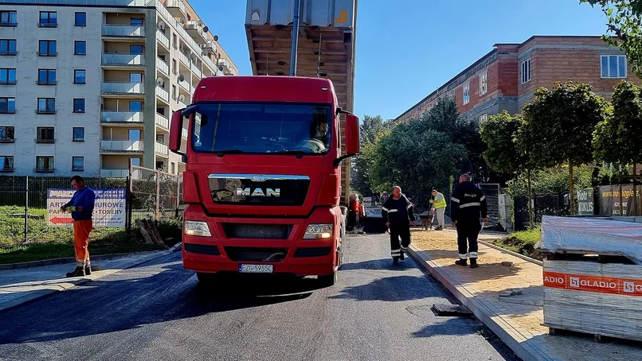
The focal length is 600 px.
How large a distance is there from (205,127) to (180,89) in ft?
153

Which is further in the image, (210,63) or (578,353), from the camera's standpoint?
(210,63)

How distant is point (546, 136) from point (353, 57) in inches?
208

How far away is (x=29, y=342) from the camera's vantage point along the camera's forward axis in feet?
19.4

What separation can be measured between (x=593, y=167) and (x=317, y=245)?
643 inches

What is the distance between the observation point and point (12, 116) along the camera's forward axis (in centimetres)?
4422

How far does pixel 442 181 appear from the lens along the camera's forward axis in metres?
34.8

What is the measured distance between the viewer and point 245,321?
277 inches

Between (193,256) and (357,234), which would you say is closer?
(193,256)

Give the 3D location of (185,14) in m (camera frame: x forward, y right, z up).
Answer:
(55.54, -12.64, 15.44)

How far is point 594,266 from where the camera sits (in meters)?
5.88

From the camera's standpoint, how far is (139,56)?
149ft

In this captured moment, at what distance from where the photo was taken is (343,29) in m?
12.2

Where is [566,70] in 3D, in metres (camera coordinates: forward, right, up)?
(32.31, 12.99, 5.85)

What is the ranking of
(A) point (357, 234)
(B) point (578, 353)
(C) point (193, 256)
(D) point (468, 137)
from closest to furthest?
(B) point (578, 353), (C) point (193, 256), (A) point (357, 234), (D) point (468, 137)

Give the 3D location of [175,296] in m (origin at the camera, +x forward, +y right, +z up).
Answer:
(8.72, -2.11, -1.69)

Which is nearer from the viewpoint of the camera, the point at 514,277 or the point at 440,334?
the point at 440,334

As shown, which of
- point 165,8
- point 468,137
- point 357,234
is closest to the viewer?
point 357,234

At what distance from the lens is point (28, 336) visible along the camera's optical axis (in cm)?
615

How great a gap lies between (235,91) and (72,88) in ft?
133

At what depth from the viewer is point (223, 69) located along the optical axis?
242 feet

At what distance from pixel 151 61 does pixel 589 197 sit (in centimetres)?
3530

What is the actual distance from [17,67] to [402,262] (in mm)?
40737
